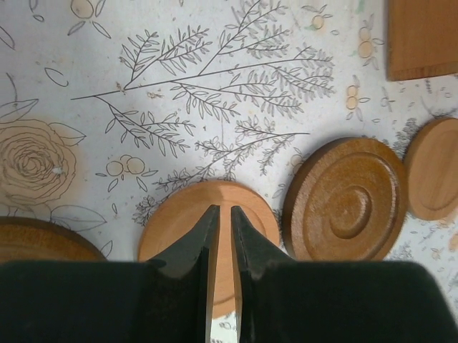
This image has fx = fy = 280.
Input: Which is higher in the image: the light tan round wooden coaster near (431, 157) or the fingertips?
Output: The light tan round wooden coaster near (431, 157) is higher in the image.
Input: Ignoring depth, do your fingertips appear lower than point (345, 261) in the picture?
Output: No.
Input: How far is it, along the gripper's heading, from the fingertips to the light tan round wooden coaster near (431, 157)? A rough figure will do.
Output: About 0.07m along the axis.
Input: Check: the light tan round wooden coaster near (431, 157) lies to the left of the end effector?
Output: No
